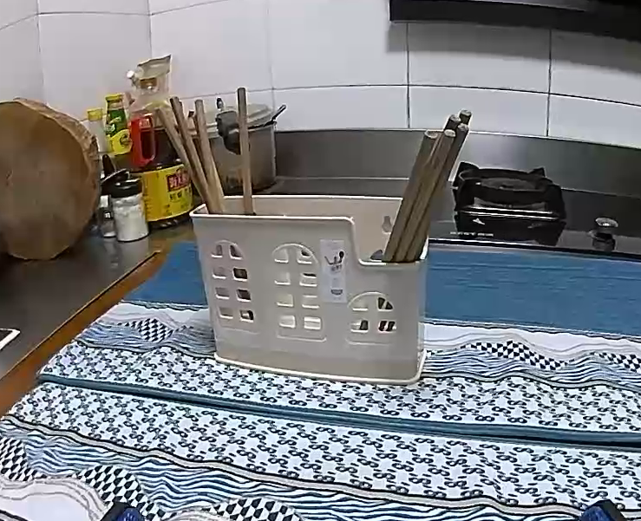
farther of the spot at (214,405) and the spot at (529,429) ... The spot at (214,405).
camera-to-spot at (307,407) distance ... 40.9cm.
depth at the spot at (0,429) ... 40.8cm.
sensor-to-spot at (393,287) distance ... 40.8cm.
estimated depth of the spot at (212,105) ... 132.8cm.
